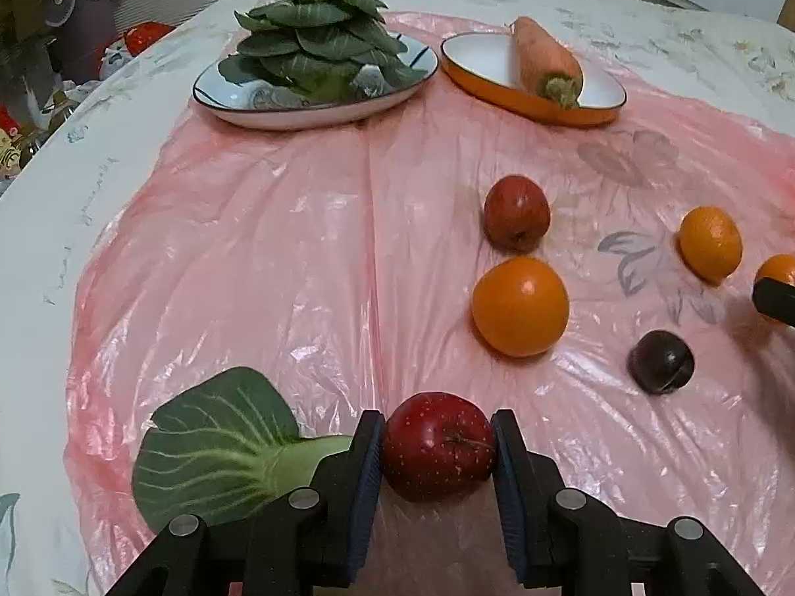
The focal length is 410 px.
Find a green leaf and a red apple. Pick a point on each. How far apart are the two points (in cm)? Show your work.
Green leaf: at (225, 448), depth ≈ 10.8 cm
Red apple: at (440, 445), depth ≈ 9.3 cm
Gap in the image plane ≈ 6.6 cm
Depth gap = 10.8 - 9.3 = 1.5 cm
Total distance = √(gap in the image plane² + depth gap²) = √(6.6² + 1.5²) = 6.8 cm
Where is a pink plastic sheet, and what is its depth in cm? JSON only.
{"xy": [324, 262], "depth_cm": 15.9}
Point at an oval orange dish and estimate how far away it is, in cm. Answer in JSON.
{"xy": [477, 60], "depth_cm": 29.9}
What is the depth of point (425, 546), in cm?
11.2
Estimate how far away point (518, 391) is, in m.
0.149
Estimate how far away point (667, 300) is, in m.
0.185
